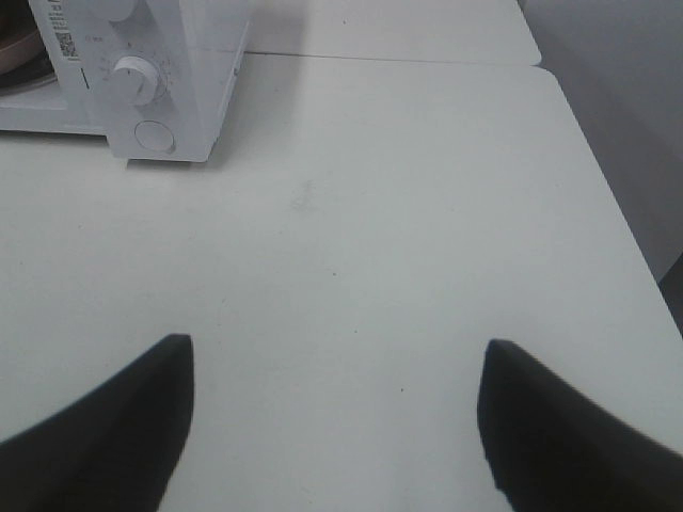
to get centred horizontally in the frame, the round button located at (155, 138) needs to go right.
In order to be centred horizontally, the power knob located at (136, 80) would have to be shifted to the right.
